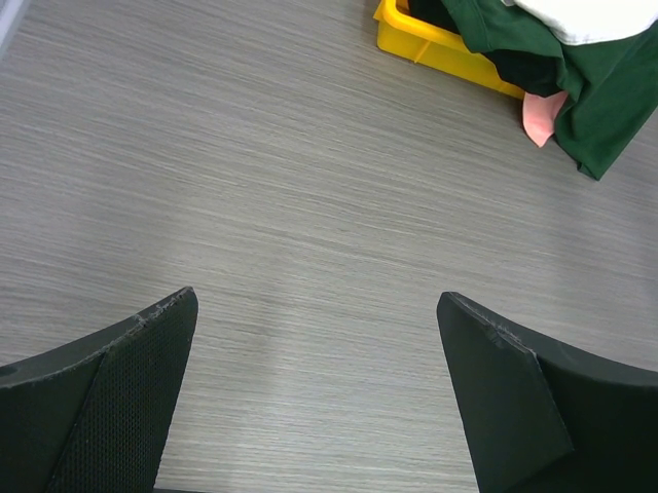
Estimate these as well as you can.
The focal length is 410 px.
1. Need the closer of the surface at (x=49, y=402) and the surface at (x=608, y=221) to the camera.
The surface at (x=49, y=402)
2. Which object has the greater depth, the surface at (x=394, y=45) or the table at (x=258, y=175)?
The surface at (x=394, y=45)
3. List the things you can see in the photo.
A yellow plastic bin holding dark green, black, white and pink fabric sits on a grey wood-grain surface, with two dark gripper fingers in front and a pale edge in the top-left corner.
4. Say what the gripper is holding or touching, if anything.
Nothing; its fingers are open and empty.
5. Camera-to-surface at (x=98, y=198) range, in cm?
35.2 cm
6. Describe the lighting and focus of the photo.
The lighting is fairly even and soft, and the image is reasonably clear and in focus.
